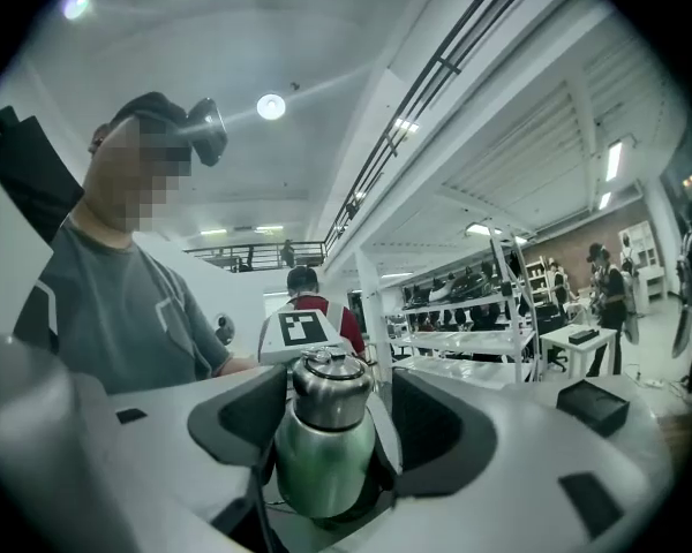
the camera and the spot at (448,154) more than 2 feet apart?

yep

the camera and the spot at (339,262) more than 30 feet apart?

nope

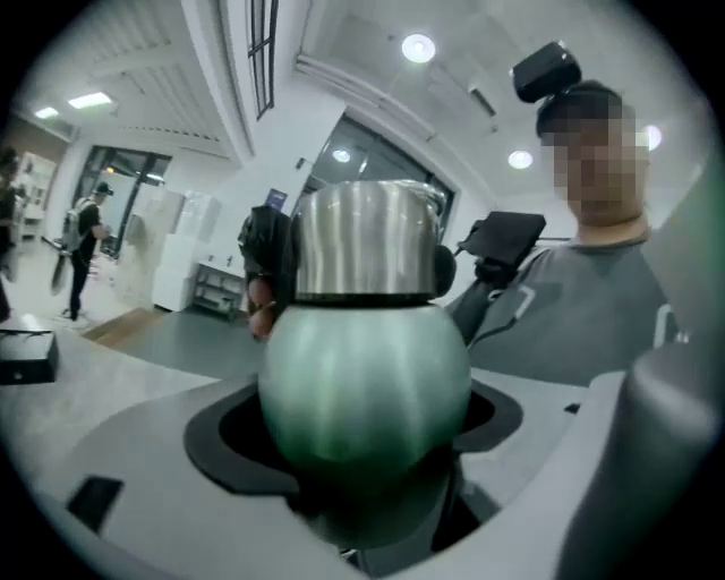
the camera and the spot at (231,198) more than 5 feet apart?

yep

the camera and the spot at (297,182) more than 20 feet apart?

nope

